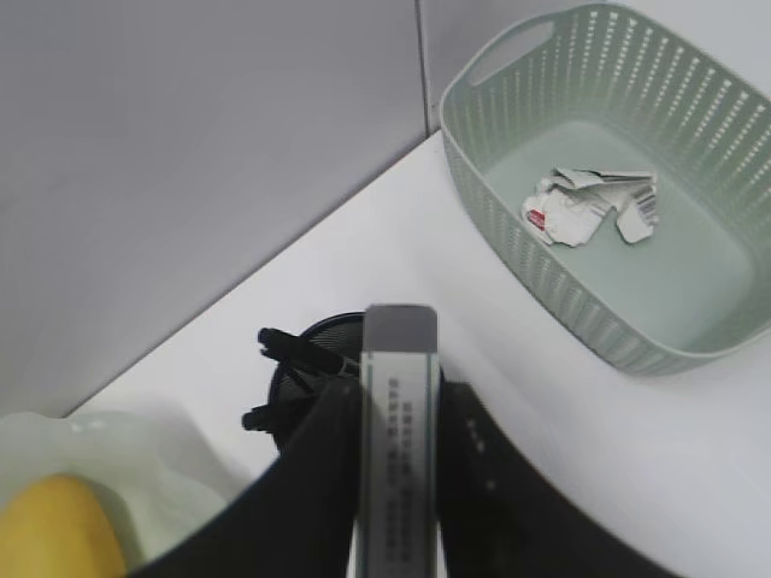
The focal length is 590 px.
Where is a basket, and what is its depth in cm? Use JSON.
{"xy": [611, 93], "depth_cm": 40.9}
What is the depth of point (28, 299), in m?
0.299
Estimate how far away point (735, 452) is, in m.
0.333
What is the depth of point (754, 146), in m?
0.348
